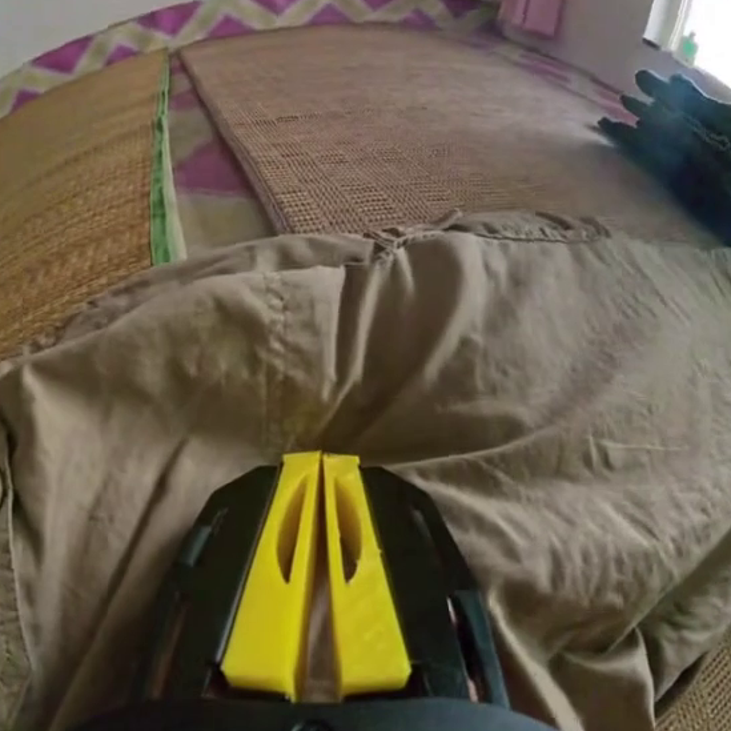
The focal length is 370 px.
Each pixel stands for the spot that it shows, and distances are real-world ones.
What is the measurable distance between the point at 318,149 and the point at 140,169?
0.678ft

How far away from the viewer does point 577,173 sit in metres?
0.437

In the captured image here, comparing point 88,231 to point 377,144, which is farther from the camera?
point 377,144

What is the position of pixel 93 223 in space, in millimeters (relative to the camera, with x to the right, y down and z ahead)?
(-260, -157, 305)

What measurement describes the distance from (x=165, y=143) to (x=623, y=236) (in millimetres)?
543

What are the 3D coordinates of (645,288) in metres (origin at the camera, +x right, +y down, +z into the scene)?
(0.232, -0.076, 0.268)

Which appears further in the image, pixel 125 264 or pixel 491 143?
pixel 491 143

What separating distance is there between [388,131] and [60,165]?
1.533ft

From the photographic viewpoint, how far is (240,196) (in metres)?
0.342

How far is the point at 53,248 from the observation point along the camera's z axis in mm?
284

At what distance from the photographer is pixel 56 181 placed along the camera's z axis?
0.377 m

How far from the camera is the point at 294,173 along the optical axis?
14.27 inches

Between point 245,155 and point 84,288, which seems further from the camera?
point 245,155

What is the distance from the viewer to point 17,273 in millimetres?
265

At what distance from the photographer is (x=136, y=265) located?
264 millimetres

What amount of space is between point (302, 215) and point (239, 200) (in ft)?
0.249

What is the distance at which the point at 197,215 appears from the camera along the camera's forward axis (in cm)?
32.4
